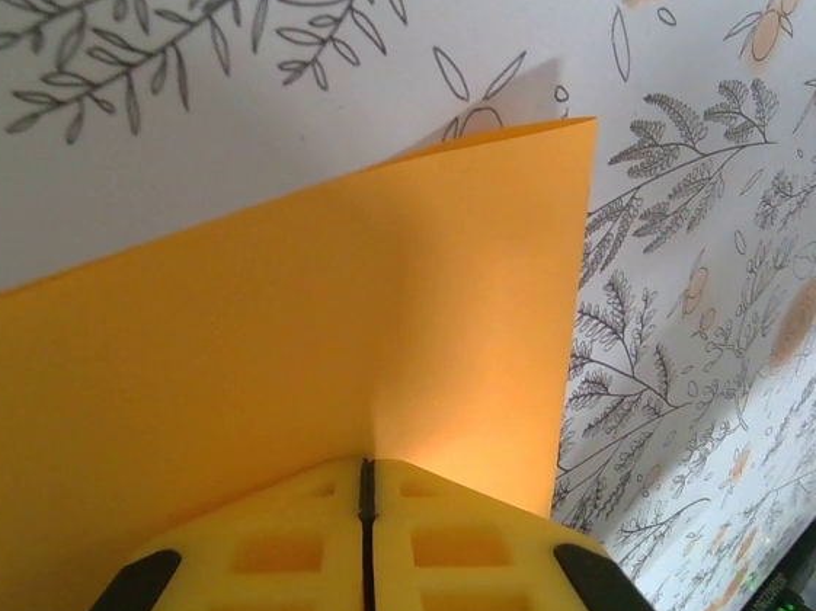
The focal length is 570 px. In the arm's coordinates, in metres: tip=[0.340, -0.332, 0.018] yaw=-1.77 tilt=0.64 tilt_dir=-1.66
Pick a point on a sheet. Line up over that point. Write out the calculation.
Sheet: pixel (322, 322)
Going straight down, the gripper lands at: (361, 481)
Gap right in the image ≈ -0.008 m
Gap up in the image ≈ 0.033 m
Image right, in the arm's axes = (cos(yaw), sin(yaw)) = (cos(-1.77), sin(-1.77)) = (-0.198, -0.980)
Image up, in the arm's axes = (-sin(yaw), cos(yaw)) = (0.980, -0.198)
Move = gap right × image right + gap up × image up = -0.008 × (-0.198, -0.980) + 0.033 × (0.980, -0.198) = (0.034, 0.001) m
Goal = tip + move = (0.340, -0.332) + (0.034, 0.001) = (0.374, -0.331) m
Distance to move = √(0.034² + 0.001²) = 0.034 m
Lined up before moving (within 0.02 m)? 0.034 ≥ 0.02, so no
